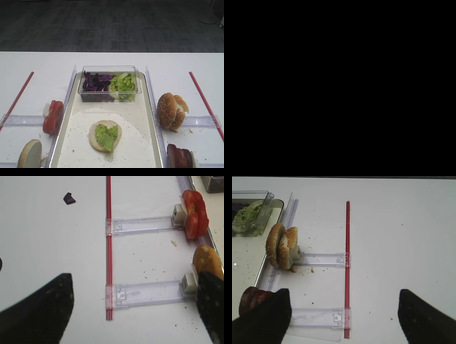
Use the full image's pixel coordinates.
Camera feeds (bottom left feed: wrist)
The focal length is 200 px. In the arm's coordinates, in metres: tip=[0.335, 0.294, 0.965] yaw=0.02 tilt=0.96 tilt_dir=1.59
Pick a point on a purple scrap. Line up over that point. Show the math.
Purple scrap: pixel (70, 198)
Spot straight below the gripper: (134, 338)
Error right in the image ≈ -0.140 m
Error up in the image ≈ 0.284 m
Image right, in the arm's axes = (cos(yaw), sin(yaw)) = (cos(0.02), sin(0.02)) = (1.000, 0.020)
Image up, in the arm's axes = (-sin(yaw), cos(yaw)) = (-0.020, 1.000)
Move = error right × image right + error up × image up = -0.140 × (1.000, 0.020) + 0.284 × (-0.020, 1.000) = (-0.146, 0.281) m
Goal = tip + move = (0.335, 0.294) + (-0.146, 0.281) = (0.189, 0.575) m
Distance to move = √((-0.146)² + 0.281²) = 0.317 m
Lined up before the move (within 0.02 m)? 0.317 ≥ 0.02, so no
